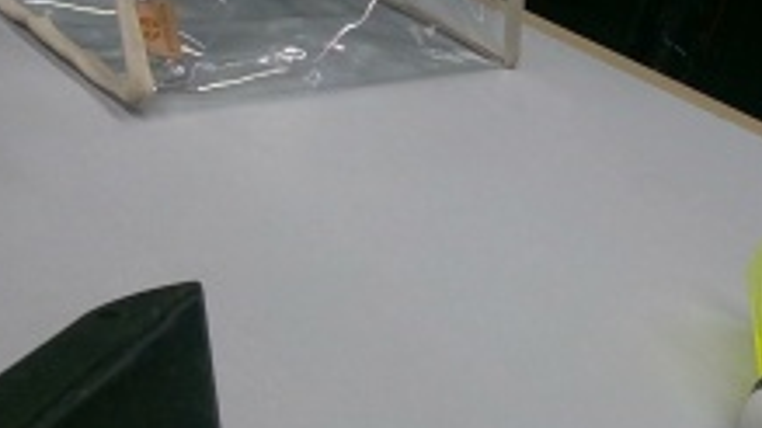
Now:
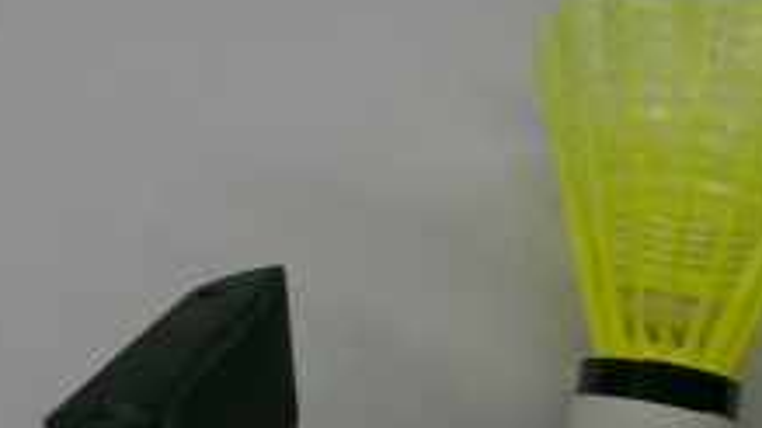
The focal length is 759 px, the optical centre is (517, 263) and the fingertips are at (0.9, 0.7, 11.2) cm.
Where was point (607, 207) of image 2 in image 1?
out of view
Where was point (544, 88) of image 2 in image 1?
[760, 265]
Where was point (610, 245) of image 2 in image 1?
out of view
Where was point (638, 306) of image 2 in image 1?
out of view
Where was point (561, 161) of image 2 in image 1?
out of view
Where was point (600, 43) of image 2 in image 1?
out of view
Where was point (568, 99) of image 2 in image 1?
out of view
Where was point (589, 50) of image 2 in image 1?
out of view
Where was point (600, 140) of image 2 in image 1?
out of view
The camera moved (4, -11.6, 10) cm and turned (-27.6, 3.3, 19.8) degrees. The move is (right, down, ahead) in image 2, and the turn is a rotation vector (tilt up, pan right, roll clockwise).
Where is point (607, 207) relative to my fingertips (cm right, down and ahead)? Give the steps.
Match in image 1: out of view, so can't triangulate
Depth by eye: about 12.0 cm
Right of the camera = (x - centre x) * depth / focal length = (607 - 517) * 12.0 / 759 = 1.4 cm
Down from the camera = (y - centre y) * depth / focal length = (207 - 263) * 12.0 / 759 = -0.9 cm
Offset = (right, down, depth) - fingertips = (1.4, -0.9, 12.0) - (0.9, 0.7, 11.2) = (0.5, -1.6, 0.8) cm
Between the fingers? maybe
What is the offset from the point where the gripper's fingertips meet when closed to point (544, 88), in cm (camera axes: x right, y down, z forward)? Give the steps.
Match in image 1: (760, 265)
Lens distortion: small
With the camera's turn undone = (760, 265) rotated by (27.6, -3.3, -19.8) degrees = (661, -213)
Parallax in y = -213 - 88 = -301 px
Pixels from centre = -213 - 263 = -476 px
Depth = (focal length * move down - pixels from centre * move ahead) / parallax = (759 * (-11.6) - (-476) * 10) / (-301) = (-8804.4 - (-4760)) / (-301) = -4044.4 / (-301) = 13.4 cm
Right of the camera = (x - centre x) * depth / focal length = (544 - 517) * 13.4 / 759 = 0.5 cm
Down from the camera = (y - centre y) * depth / focal length = (88 - 263) * 13.4 / 759 = -3.1 cm
Offset = (right, down, depth) - fingertips = (0.5, -3.1, 13.4) - (0.9, 0.7, 11.2) = (-0.4, -3.8, 2.2) cm
Between the fingers? no
